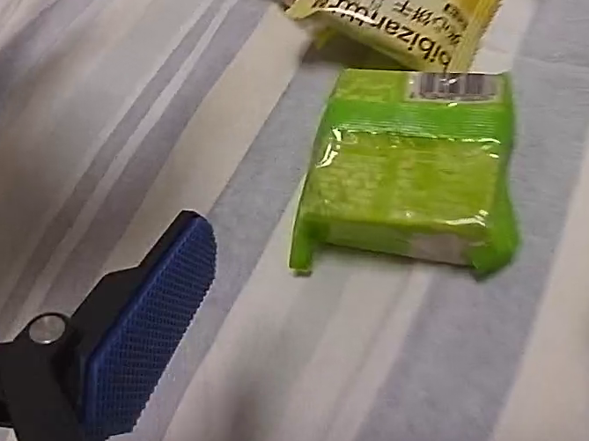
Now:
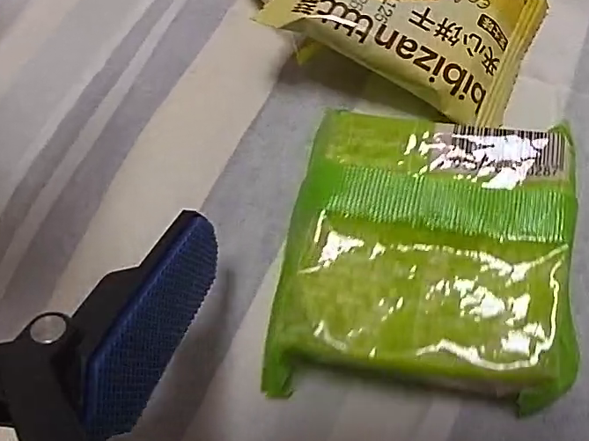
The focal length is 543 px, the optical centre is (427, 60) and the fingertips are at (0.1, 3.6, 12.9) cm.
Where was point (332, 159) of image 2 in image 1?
[340, 100]
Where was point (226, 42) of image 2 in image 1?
[262, 38]
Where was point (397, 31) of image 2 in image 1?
[385, 16]
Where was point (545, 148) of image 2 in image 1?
[484, 84]
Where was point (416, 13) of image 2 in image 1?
[399, 4]
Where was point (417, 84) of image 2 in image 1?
[401, 53]
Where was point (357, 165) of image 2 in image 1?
[357, 99]
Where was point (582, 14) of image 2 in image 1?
[528, 4]
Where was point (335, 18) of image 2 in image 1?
[341, 10]
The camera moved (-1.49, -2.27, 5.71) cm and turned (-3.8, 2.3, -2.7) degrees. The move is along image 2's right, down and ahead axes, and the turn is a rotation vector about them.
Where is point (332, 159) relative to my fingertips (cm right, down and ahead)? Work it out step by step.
In image 1: (340, 100)
Lens distortion: small
Corrected for the turn = (340, 100) rotated by (3.8, -2.3, 2.7) degrees = (317, 59)
Shift in y = 59 - 159 = -100 px
Pixels from centre = 59 - 60 = -1 px
Depth = (focal length * move down - pixels from centre * move ahead) / shift = (543 * (-2.27) - (-1) * 5.71) / (-100) = (-1232.61 - (-5.71)) / (-100) = -1226.9 / (-100) = 12.3 cm
Right of the camera = (x - centre x) * depth / focal length = (332 - 427) * 12.3 / 543 = -2.2 cm
Down from the camera = (y - centre y) * depth / focal length = (159 - 60) * 12.3 / 543 = 2.2 cm
Offset = (right, down, depth) - fingertips = (-2.2, 2.2, 12.3) - (0.1, 3.6, 12.9) = (-2.3, -1.4, -0.6) cm
Is that point where the fingertips would close? maybe
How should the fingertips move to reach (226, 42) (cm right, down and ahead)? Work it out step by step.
In image 1: (262, 38)
Lens distortion: small
Corrected for the turn = (262, 38) rotated by (3.8, -2.3, 2.7) degrees = (239, -7)
Shift in y = -7 - 42 = -49 px
Pixels from centre = -7 - 60 = -67 px
Depth = (focal length * move down - pixels from centre * move ahead) / shift = (543 * (-2.27) - (-67) * 5.71) / (-49) = (-1232.61 - (-382.57)) / (-49) = -850.04 / (-49) = 17.3 cm
Right of the camera: about -6.7 cm
Down from the camera: about -0.6 cm
Offset = (right, down, depth) - fingertips = (-6.7, -0.6, 17.3) - (0.1, 3.6, 12.9) = (-6.8, -4.2, 4.4) cm
Is that point where the fingertips would close? no
